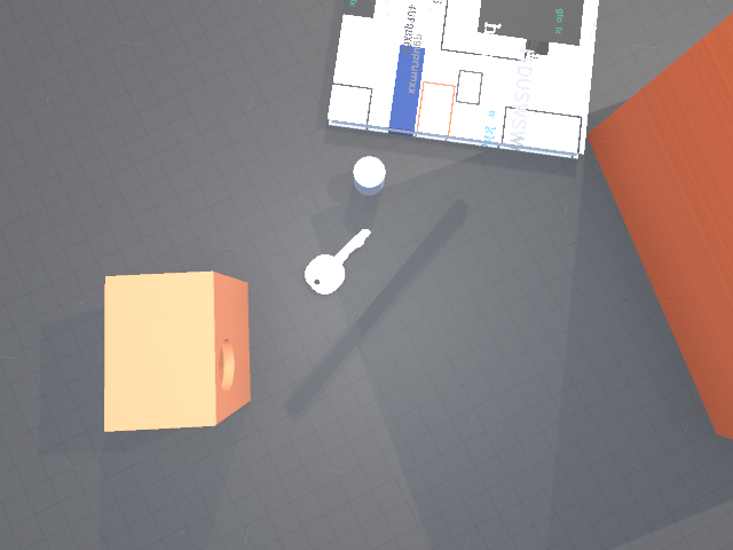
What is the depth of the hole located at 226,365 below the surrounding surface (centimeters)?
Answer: 0.6
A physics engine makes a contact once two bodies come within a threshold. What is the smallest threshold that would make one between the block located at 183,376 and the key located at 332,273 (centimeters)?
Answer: 3.8
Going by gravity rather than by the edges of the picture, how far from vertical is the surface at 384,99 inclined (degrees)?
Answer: 90
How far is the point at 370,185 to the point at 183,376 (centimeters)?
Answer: 15.6
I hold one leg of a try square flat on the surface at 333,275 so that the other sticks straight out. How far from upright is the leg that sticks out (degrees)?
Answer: 0
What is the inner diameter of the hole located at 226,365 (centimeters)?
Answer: 2.8
